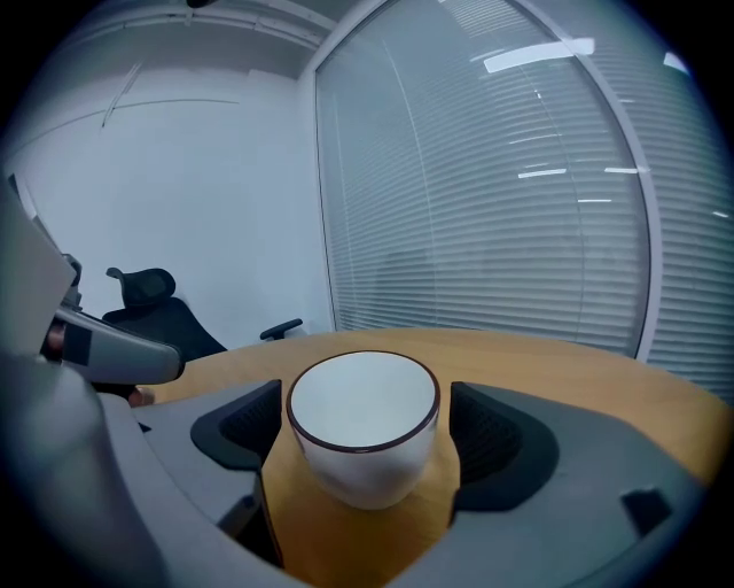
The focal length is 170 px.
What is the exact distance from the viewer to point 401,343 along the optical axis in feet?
1.153

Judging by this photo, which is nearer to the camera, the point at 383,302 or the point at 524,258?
the point at 524,258

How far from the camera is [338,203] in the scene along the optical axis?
2.406 feet

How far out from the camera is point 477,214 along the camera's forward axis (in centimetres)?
35.9

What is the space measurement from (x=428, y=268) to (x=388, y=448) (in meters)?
0.479

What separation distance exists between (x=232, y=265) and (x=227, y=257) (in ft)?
0.156

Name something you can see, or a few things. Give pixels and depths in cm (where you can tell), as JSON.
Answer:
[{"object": "cup", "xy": [362, 431], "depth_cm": 5.8}, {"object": "table", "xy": [596, 396]}]

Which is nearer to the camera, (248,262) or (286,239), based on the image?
(248,262)

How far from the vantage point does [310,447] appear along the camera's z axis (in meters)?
0.070

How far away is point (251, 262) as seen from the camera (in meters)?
0.817

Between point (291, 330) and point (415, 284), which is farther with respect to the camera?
point (291, 330)

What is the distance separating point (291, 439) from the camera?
13.6 centimetres

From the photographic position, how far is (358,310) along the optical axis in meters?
0.750

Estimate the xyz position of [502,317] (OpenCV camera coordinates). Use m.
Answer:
(0.332, 0.054, 0.355)

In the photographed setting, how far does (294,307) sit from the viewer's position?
0.988 metres

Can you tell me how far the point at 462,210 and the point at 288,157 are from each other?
44.01 inches

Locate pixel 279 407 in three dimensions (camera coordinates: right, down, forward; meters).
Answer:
(-0.057, 0.074, 0.095)

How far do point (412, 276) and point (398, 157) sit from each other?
39.7cm
